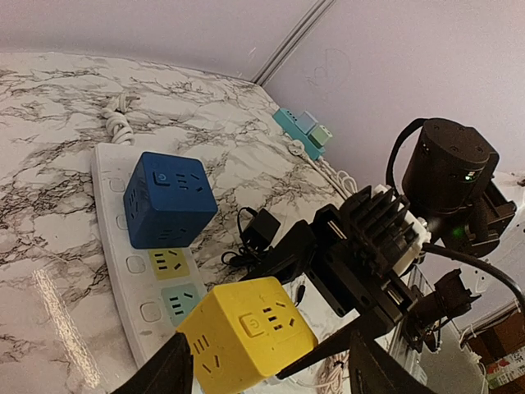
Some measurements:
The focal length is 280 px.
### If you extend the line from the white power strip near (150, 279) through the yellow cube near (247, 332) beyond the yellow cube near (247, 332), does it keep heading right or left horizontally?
right

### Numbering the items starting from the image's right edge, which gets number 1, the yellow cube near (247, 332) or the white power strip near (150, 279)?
the yellow cube

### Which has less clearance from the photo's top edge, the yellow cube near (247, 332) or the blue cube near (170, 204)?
the blue cube

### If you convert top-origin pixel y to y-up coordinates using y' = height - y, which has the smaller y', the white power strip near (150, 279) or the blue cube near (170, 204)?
the white power strip

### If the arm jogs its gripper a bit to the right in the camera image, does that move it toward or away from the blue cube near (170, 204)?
away from

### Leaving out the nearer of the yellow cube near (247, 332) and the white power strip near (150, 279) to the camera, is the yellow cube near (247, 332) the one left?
no

